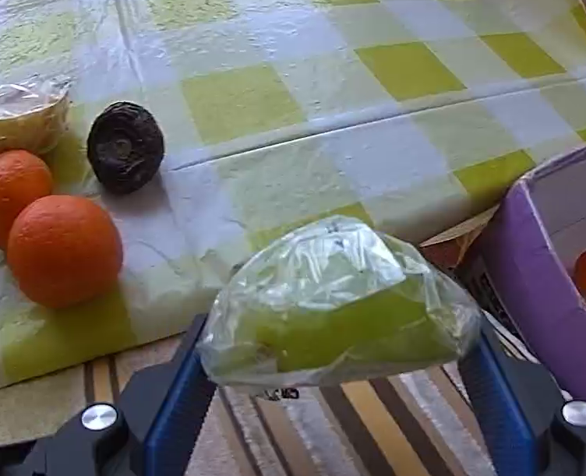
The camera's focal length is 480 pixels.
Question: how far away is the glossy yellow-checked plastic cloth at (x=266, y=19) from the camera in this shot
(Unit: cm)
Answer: Roughly 30.2 cm

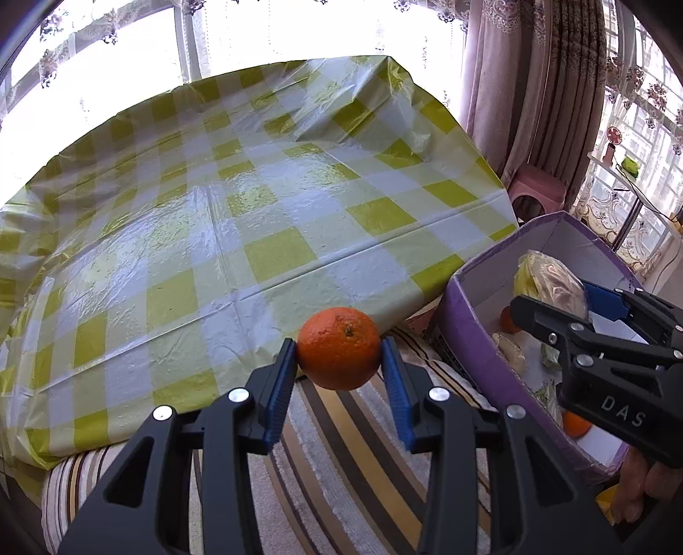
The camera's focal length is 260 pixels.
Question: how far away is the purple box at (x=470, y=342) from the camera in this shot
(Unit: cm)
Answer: Roughly 18.5 cm

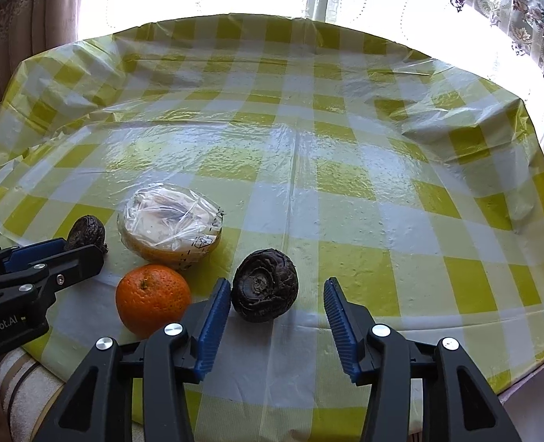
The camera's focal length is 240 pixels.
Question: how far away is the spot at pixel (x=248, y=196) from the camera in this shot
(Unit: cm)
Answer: Roughly 19.6 cm

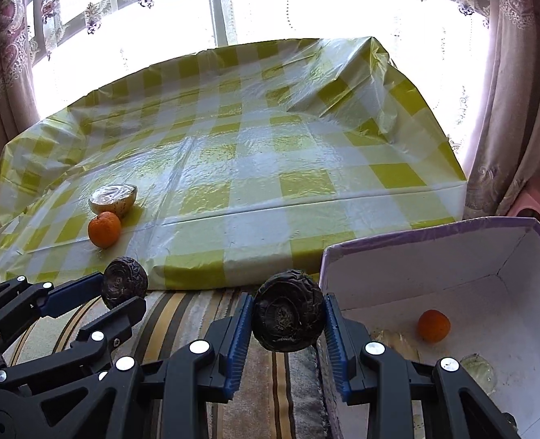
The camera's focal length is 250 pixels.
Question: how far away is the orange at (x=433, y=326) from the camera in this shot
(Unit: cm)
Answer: Roughly 20.2 cm

